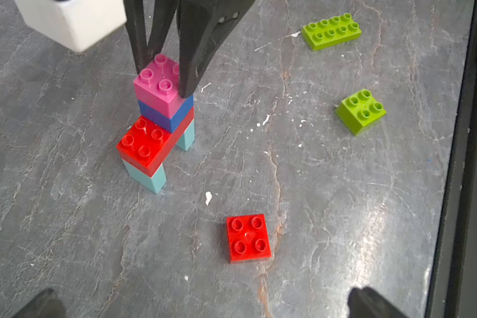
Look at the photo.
Prompt: In image pixels, stepping by dx = x of the loose red brick seen at (247, 237) minus x of the pink brick seen at (156, 83) moves you which way, left or right?
Response: right

Prompt: To line the blue brick seen at (164, 120) up horizontally with the loose red brick seen at (247, 237) in the image, which way should it not slide, left or right?
Response: left

Prompt: I want a half-size crop that excludes the long red body brick seen at (148, 143). Which half do I discard, left or right?
Response: left

Prompt: If you stood in front of the camera looking at it, would the blue brick seen at (164, 120) be on your left?
Response: no

